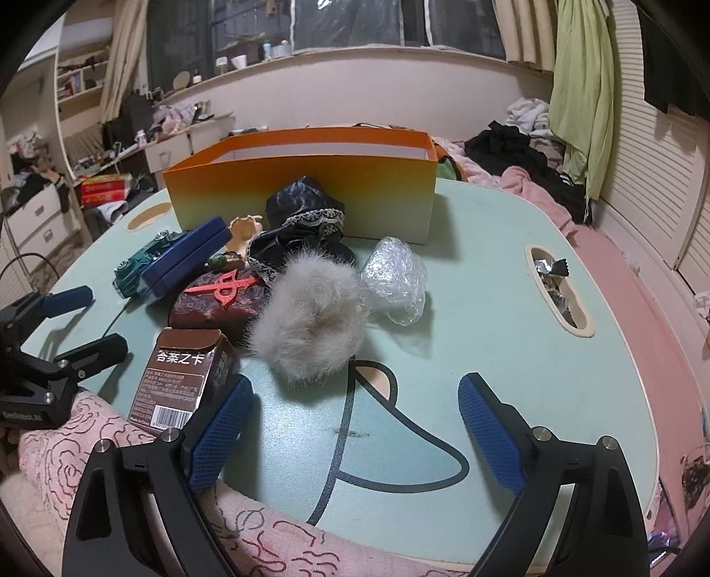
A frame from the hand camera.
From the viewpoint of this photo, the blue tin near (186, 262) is 131 mm away.
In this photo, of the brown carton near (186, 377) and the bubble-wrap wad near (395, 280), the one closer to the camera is the brown carton.
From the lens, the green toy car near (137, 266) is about 153 mm away.
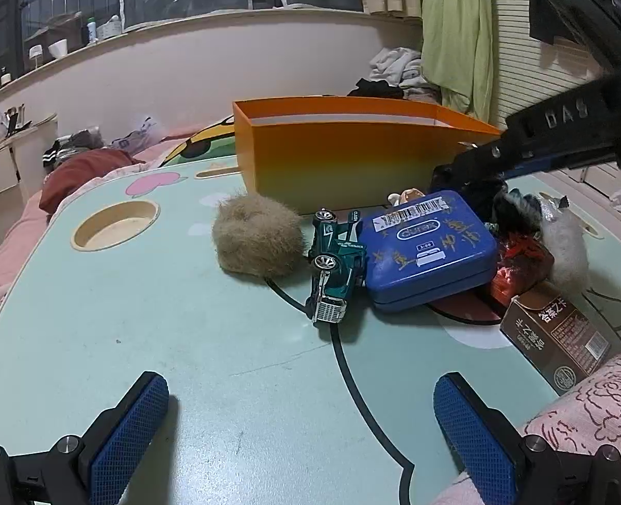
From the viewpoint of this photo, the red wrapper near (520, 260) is 145 mm away.
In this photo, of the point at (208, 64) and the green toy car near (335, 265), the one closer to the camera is the green toy car near (335, 265).
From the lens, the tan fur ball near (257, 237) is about 151 mm away.
